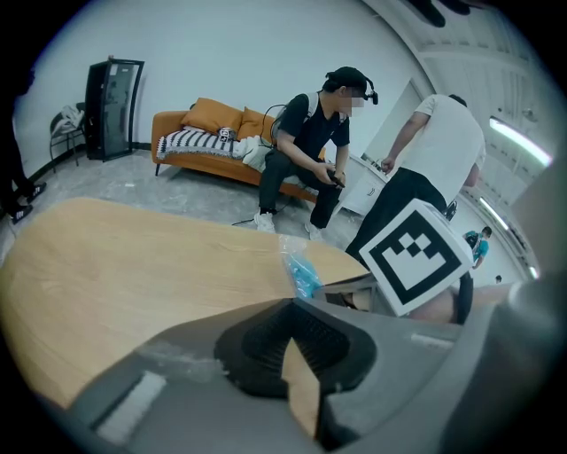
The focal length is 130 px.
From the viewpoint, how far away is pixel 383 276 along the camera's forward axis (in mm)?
94

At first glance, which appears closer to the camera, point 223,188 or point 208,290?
point 208,290

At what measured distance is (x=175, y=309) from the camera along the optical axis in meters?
0.128

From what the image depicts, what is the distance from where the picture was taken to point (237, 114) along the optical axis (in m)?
0.970

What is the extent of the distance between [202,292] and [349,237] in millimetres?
1578

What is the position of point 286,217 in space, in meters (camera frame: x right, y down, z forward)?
(0.001, -0.131, 1.209)

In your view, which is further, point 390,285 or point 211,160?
point 211,160

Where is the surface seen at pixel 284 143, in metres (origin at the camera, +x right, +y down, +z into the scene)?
(-0.009, -0.487, 0.650)

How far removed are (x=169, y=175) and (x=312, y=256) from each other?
1.394m

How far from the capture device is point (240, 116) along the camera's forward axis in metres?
0.989

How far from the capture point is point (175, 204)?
2.515 ft

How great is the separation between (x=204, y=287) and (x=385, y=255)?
0.729 ft

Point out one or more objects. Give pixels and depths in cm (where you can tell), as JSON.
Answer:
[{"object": "orange sofa", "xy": [213, 165], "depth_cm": 86.9}, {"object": "white shirt", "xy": [443, 142]}, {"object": "tall black cabinet", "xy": [110, 106]}]

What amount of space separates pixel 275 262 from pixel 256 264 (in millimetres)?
41

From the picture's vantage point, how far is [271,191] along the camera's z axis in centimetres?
75.0

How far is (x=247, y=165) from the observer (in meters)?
0.915

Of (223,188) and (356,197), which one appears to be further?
(356,197)

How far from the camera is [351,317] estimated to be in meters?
0.067
